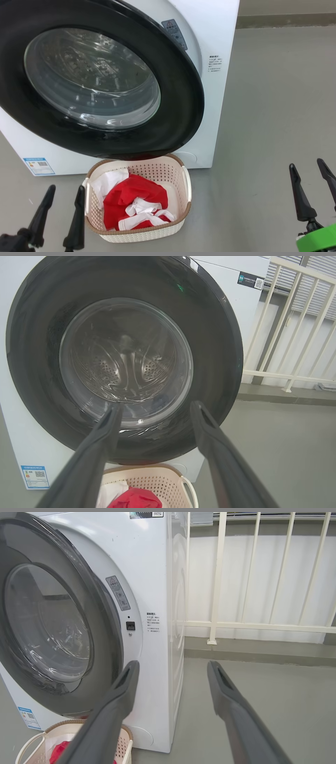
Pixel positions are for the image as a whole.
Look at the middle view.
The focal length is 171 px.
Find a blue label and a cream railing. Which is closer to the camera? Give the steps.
Blue label: at (35, 477), depth ≈ 54.5 cm
Cream railing: at (318, 322), depth ≈ 144.8 cm
Compare the depths: 54.5 < 144.8
Answer: blue label
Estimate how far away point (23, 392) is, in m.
0.387
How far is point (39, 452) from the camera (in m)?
0.503
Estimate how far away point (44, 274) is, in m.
0.295
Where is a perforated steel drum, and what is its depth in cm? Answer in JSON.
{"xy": [128, 368], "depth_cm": 48.1}
